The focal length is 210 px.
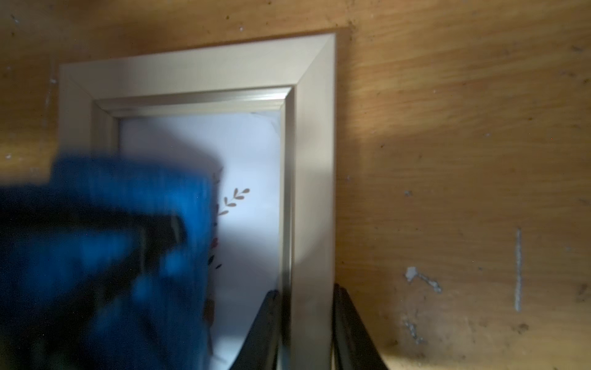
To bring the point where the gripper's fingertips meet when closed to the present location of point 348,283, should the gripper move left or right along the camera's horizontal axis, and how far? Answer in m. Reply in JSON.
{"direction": "right", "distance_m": 0.025}

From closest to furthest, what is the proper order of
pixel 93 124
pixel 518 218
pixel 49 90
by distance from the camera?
pixel 518 218, pixel 93 124, pixel 49 90

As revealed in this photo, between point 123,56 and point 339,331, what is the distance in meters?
0.18

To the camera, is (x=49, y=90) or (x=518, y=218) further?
(x=49, y=90)

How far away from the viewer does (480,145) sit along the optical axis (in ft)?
0.29

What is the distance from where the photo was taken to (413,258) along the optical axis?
0.305 feet

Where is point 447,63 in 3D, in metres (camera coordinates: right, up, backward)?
(0.068, 0.050, -0.091)

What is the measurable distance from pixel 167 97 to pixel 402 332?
0.495 ft

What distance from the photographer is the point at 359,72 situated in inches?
3.87

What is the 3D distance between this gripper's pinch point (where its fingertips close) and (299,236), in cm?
3.2

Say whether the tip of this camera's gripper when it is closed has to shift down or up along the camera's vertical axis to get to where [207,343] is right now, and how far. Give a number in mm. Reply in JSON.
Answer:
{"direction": "down", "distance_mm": 25}

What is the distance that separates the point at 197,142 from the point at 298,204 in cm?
6.1

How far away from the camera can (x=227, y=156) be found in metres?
0.10

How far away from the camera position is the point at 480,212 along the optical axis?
8.8cm

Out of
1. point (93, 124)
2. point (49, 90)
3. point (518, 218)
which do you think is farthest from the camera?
point (49, 90)

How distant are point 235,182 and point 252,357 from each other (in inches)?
2.59

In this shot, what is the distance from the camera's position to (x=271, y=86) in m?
0.09

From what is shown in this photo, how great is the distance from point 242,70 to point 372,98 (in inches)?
2.43

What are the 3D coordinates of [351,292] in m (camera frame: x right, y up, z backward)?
(0.027, -0.047, -0.097)

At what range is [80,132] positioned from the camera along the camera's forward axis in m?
0.11

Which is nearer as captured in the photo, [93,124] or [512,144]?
[512,144]

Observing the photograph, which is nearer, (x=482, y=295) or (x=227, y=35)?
(x=482, y=295)

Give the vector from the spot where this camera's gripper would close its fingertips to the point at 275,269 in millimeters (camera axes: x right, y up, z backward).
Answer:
(-9, 13, -3)

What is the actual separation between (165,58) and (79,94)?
50 millimetres

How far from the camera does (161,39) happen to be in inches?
4.69

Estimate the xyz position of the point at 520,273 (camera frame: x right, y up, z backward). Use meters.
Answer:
(0.094, -0.034, -0.085)

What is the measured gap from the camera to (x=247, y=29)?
109 mm
